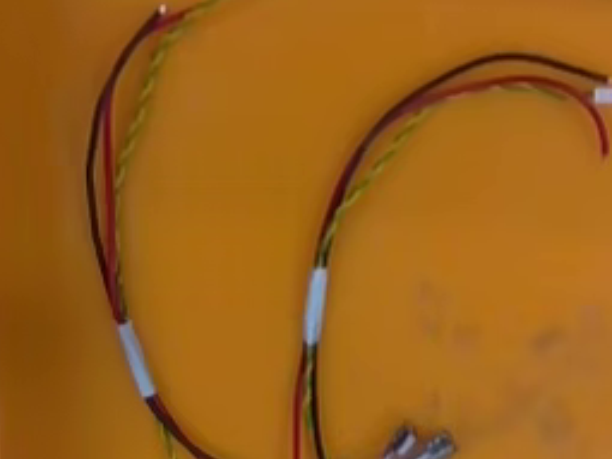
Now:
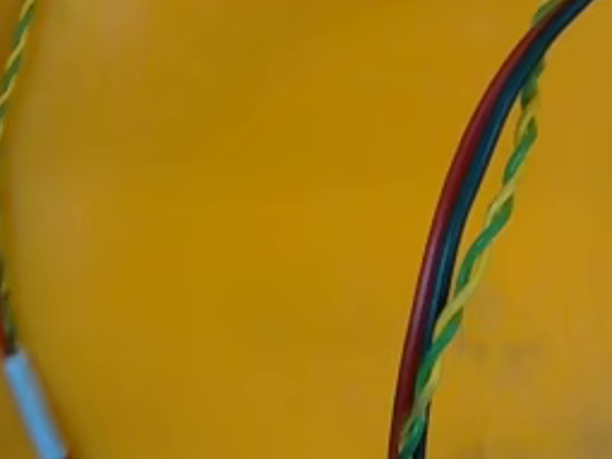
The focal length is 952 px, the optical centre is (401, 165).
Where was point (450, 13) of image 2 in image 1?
[419, 108]
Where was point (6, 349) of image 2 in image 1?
[119, 319]
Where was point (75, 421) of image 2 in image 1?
[163, 369]
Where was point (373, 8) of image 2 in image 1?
[368, 104]
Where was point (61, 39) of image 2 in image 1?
[165, 118]
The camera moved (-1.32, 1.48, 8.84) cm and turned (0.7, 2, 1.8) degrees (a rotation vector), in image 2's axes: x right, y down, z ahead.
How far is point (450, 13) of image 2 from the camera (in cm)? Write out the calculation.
Match in image 1: (419, 108)
Lens distortion: small
With the camera's turn undone = (419, 108) rotated by (-0.7, -2, -1.8) degrees = (384, 120)
Parallax in y = 120 - 13 = 107 px
Pixels from centre = 120 - 165 = -45 px
Depth = (focal length * move down - pixels from centre * move ahead) / parallax = (952 * 1.48 - (-45) * 8.84) / 107 = (1408.96 - (-397.8)) / 107 = 1806.76 / 107 = 16.9 cm
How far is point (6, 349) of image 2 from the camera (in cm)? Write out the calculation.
Match in image 1: (119, 319)
Lens distortion: small
With the camera's turn undone = (119, 319) rotated by (-0.7, -2, -1.8) degrees = (87, 342)
Parallax in x = 87 - 6 = 81 px
Pixels from centre = 87 - 401 = -314 px
Depth = (focal length * move right - pixels from centre * move ahead) / parallax = (952 * (-1.32) - (-314) * 8.84) / 81 = (-1256.64 - (-2775.76)) / 81 = 1519.12 / 81 = 18.8 cm
